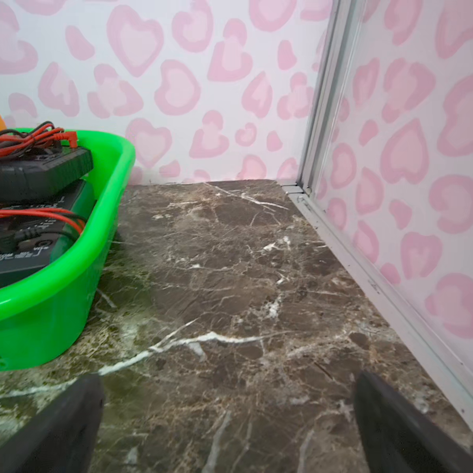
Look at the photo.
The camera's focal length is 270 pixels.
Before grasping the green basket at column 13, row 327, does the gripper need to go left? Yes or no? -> yes
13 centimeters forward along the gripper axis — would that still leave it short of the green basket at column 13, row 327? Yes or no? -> no
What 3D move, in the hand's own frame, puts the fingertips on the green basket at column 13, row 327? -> left 12.6 centimeters, then down 2.6 centimeters, then forward 5.3 centimeters
